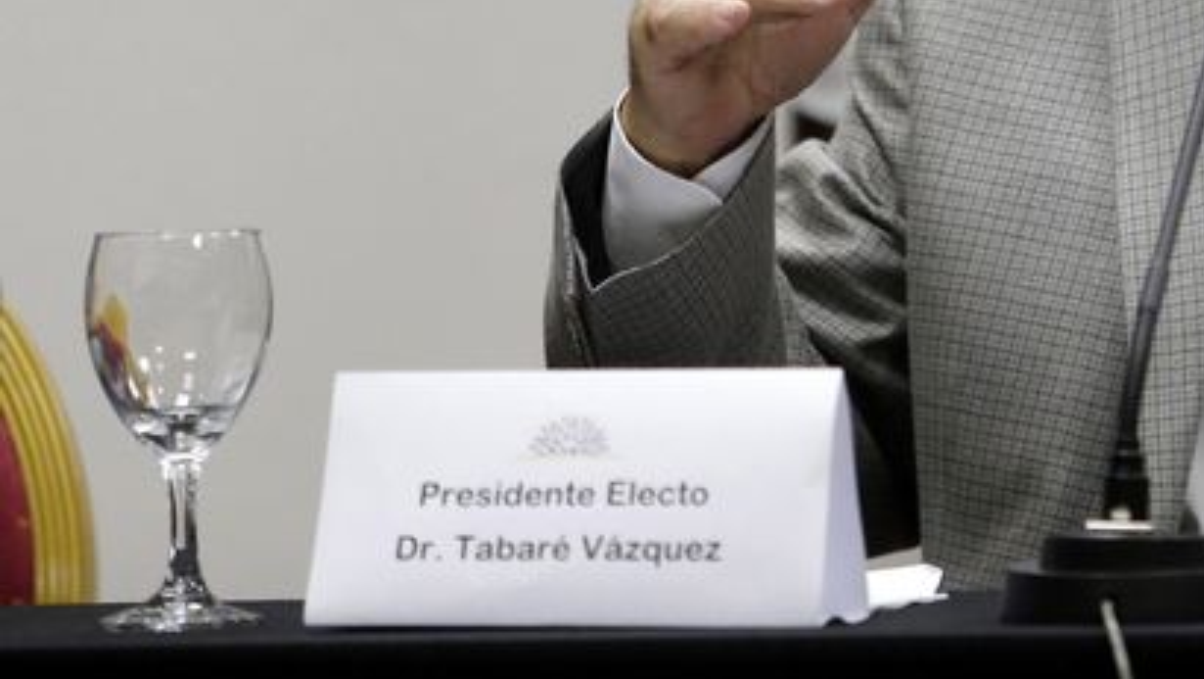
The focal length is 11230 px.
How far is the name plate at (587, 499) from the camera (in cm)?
439.4
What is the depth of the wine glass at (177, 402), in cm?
460.3
